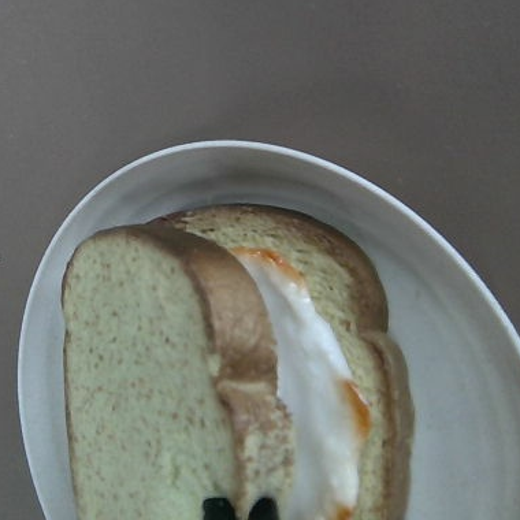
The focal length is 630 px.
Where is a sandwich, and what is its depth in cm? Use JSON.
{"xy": [236, 383], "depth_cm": 15.7}
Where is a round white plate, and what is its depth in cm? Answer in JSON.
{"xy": [489, 461], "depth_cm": 18.3}
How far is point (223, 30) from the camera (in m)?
0.235
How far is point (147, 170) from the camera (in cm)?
22.7
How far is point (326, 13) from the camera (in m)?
0.212
